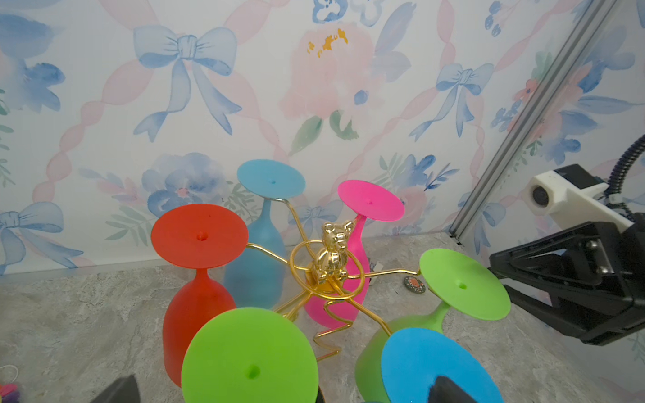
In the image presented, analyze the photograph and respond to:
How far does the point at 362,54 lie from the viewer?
1.860 ft

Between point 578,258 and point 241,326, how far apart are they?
0.274 metres

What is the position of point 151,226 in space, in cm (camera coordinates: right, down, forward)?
(-33.5, 4.6, 54.7)

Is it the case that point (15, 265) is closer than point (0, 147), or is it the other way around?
point (0, 147)

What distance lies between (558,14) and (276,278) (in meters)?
0.770

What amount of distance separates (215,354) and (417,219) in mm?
818

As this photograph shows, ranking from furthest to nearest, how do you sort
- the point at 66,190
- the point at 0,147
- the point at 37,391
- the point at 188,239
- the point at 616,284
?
the point at 66,190 > the point at 0,147 > the point at 37,391 > the point at 616,284 > the point at 188,239

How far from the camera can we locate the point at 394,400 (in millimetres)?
174

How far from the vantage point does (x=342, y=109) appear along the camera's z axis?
60.9cm

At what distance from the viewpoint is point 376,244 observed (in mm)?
821

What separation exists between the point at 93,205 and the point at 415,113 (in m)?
0.656

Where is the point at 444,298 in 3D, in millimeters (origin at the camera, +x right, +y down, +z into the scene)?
(97, 75, 258)

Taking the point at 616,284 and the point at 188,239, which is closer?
the point at 188,239

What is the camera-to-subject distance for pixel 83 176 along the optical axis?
44.9 centimetres

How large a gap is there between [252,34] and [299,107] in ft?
0.465

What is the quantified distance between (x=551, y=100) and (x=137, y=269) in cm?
98.8

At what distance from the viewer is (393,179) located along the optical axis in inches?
30.71

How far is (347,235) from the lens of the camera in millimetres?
245

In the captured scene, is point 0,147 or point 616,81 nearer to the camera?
point 0,147

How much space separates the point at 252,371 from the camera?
0.543 ft

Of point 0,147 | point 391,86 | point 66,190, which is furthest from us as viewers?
point 391,86

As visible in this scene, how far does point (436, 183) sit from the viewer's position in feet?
2.821

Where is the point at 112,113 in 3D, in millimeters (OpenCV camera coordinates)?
(-317, -124, 426)
